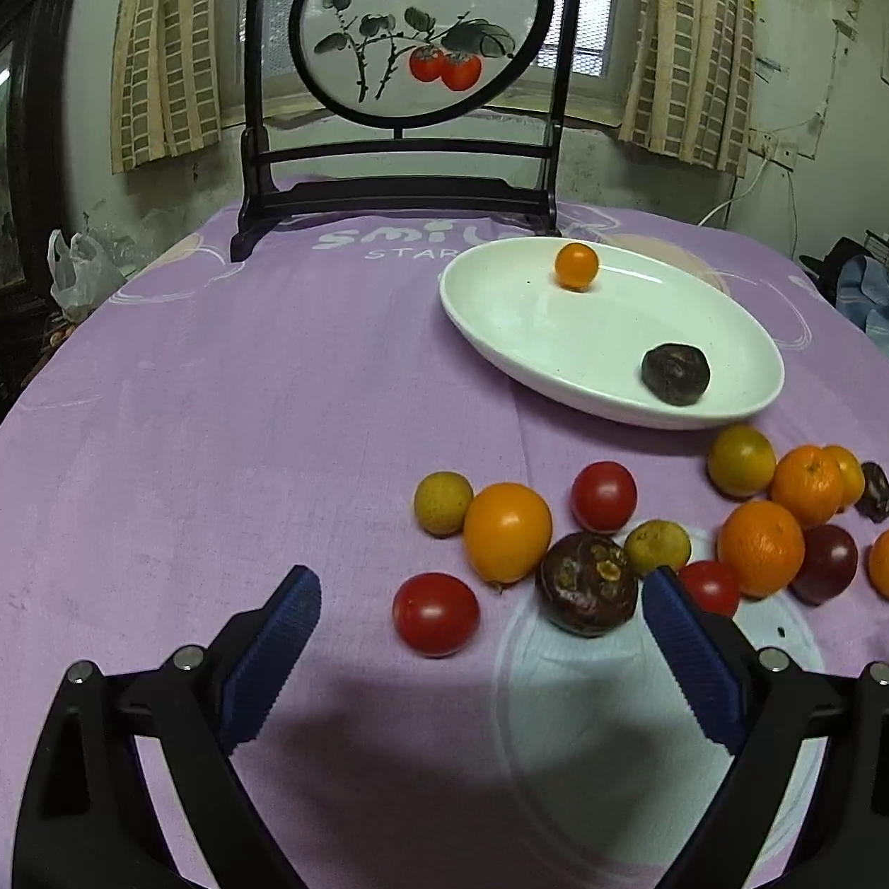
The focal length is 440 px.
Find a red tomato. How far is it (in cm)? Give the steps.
Location: (434, 607)
Opposite edges: (392, 615), (479, 615)
Apparent size = 479 - 392 = 87 px
Actual size ≈ 2.9 cm
Depth = focal length · actual size / apparent size = 440 · 2.9 / 87 = 14.7 cm
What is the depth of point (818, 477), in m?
0.175
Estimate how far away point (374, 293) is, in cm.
31.6
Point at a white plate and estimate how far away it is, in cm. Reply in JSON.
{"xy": [571, 346], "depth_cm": 28.4}
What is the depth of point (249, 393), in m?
0.230
